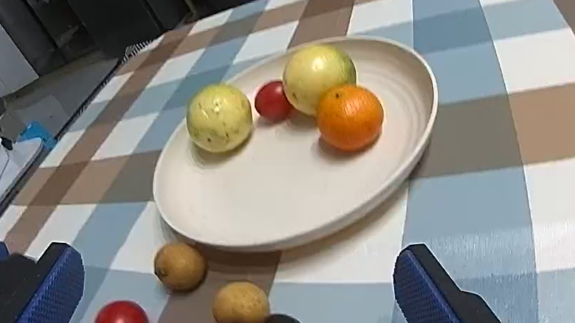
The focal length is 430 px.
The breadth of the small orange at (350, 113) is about 0.039 metres.
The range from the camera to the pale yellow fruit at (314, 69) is 0.276 metres.
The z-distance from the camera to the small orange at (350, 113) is 0.245 metres.
